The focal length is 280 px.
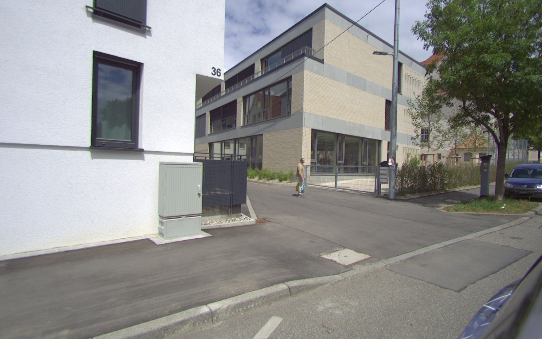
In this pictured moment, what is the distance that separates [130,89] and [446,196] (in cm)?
1334

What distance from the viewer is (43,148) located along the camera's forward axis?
171 inches

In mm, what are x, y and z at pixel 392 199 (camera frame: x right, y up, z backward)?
(5217, -1310, -11702)

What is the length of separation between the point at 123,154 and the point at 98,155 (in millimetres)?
385

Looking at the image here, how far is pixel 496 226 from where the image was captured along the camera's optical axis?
7116 mm

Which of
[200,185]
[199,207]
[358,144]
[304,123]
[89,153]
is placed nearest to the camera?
[89,153]

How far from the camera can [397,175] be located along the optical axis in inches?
475

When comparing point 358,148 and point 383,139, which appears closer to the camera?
point 383,139

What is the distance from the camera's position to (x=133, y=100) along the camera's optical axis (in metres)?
5.29

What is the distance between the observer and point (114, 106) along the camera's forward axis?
5.22m

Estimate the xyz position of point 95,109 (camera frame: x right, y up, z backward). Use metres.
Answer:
(-3.03, 0.96, -4.93)

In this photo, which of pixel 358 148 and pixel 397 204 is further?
pixel 358 148

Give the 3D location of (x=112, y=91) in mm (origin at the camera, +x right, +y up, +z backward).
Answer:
(-2888, 1344, -5228)

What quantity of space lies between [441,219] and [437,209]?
6.18 feet

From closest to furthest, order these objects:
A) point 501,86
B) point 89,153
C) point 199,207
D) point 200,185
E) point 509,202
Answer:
point 89,153
point 200,185
point 199,207
point 501,86
point 509,202

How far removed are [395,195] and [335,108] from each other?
9417 millimetres

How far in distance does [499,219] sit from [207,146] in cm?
2862

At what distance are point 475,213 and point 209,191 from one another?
828 centimetres

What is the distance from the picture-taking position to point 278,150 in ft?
65.9

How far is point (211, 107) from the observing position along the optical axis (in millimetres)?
31816

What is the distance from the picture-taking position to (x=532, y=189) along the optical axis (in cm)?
1320

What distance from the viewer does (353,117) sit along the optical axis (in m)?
21.2

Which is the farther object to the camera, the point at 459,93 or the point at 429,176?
the point at 429,176
